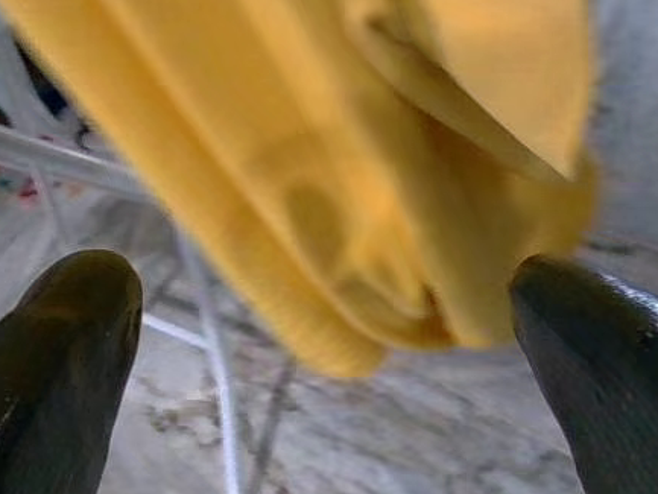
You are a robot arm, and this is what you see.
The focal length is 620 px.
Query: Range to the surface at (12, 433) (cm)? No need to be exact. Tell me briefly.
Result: From where the picture was taken, the surface at (12, 433) is about 6 centimetres away.
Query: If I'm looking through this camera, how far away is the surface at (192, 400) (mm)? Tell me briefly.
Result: The surface at (192, 400) lies at roughly 966 millimetres from the camera.
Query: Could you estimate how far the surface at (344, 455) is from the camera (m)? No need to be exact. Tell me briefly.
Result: The estimated depth of the surface at (344, 455) from the camera is 0.83 metres.
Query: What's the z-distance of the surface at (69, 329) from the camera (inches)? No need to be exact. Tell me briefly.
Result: From where the picture was taken, the surface at (69, 329) is about 3 inches away.
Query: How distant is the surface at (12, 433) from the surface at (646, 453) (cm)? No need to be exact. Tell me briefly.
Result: The 3D distance between the surface at (646, 453) and the surface at (12, 433) comes to 7 centimetres.
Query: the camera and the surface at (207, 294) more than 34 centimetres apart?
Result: yes
